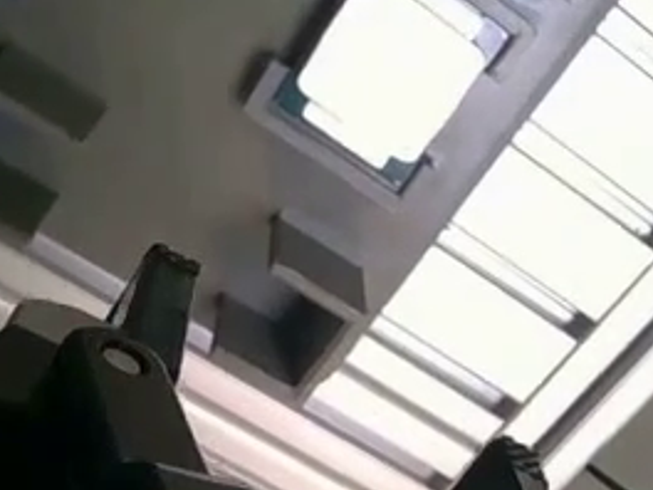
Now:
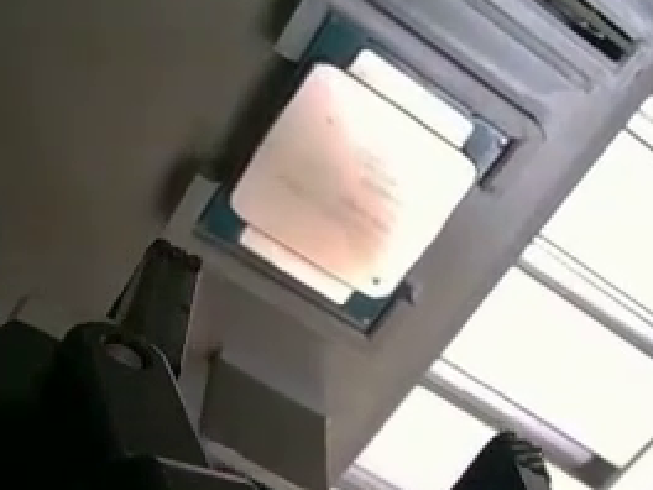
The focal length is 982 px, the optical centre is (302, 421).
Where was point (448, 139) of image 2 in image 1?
[463, 34]
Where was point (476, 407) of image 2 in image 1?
[480, 266]
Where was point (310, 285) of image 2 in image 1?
[355, 152]
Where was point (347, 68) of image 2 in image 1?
out of view
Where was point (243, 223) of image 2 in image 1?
[306, 99]
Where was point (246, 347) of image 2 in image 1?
[301, 207]
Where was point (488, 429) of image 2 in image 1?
[489, 286]
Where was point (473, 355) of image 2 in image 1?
[478, 220]
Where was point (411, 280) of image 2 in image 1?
[433, 151]
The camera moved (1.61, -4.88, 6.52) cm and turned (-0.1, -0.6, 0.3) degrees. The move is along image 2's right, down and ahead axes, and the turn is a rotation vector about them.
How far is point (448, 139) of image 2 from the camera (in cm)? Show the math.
Same point in image 1: (463, 34)
Lens distortion: small
Corrected for the turn = (463, 34) rotated by (0.1, 0.6, -0.3) degrees = (472, 30)
Shift in y = 30 - 139 = -109 px
Pixels from centre = 30 - 421 = -391 px
Depth = (focal length * move down - pixels from centre * move ahead) / shift = (982 * (-4.88) - (-391) * 6.52) / (-109) = (-4792.16 - (-2549.32)) / (-109) = -2242.84 / (-109) = 20.6 cm
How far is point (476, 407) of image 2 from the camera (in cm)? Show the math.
Same point in image 1: (480, 266)
Lens distortion: small
Corrected for the turn = (480, 266) rotated by (0.1, 0.6, -0.3) degrees = (490, 263)
Shift in y = 263 - 407 = -144 px
Pixels from centre = 263 - 421 = -158 px
Depth = (focal length * move down - pixels from centre * move ahead) / shift = (982 * (-4.88) - (-158) * 6.52) / (-144) = (-4792.16 - (-1030.16)) / (-144) = -3762 / (-144) = 26.1 cm
